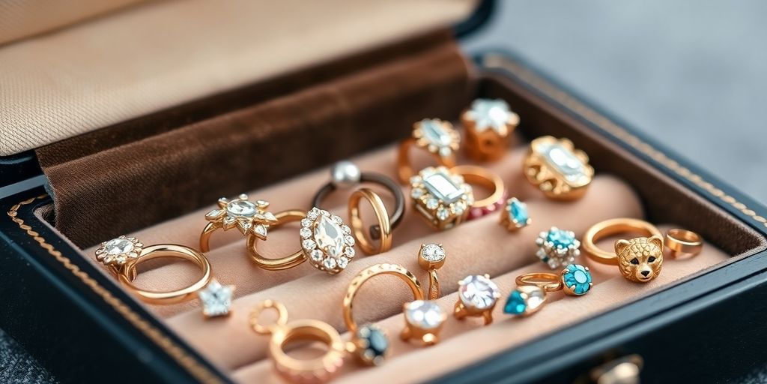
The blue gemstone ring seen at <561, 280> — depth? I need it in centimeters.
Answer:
Looks like 31.8 centimeters.
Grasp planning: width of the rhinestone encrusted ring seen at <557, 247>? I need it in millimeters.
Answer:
Probably around 11 millimeters.
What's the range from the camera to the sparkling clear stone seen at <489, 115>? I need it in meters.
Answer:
I'd say 0.361 meters.
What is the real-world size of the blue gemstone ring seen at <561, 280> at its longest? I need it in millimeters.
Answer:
That's around 18 millimeters.
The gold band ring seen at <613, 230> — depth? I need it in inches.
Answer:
About 13.3 inches from the camera.
